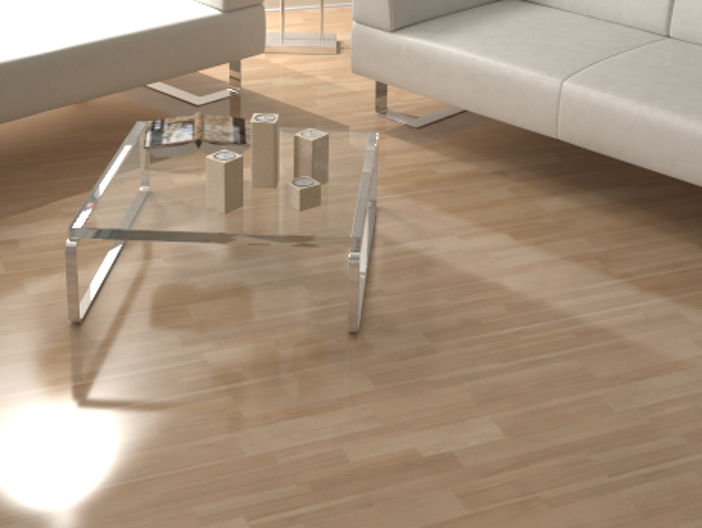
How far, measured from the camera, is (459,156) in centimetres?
441

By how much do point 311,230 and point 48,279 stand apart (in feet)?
2.49

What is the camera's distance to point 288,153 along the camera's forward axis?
3.74 metres

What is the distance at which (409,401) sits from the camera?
10.1ft

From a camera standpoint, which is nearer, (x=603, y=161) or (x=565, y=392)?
(x=565, y=392)

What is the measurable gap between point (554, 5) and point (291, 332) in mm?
1852

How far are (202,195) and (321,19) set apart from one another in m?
2.10

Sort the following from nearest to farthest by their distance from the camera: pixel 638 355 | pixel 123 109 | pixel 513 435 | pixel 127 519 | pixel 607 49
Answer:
pixel 127 519 < pixel 513 435 < pixel 638 355 < pixel 607 49 < pixel 123 109

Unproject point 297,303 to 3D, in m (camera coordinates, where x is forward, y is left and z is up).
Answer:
(3.49, 0.13, -0.10)

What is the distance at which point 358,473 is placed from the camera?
2842 millimetres

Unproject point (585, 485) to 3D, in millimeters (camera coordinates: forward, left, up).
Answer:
(2798, -481, -451)

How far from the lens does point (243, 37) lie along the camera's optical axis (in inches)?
183

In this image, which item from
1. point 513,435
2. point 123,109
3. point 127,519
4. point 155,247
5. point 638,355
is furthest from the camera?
point 123,109

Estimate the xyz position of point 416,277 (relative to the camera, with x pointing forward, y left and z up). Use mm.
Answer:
(3625, -177, -35)

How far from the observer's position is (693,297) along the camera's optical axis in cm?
353

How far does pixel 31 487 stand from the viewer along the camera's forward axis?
281 centimetres

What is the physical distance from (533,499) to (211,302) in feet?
3.60

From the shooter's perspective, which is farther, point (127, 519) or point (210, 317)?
point (210, 317)

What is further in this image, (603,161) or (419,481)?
(603,161)

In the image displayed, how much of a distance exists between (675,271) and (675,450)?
0.87m

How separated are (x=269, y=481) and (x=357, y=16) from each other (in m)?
2.08

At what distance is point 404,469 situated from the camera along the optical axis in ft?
9.36

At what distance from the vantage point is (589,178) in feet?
13.9
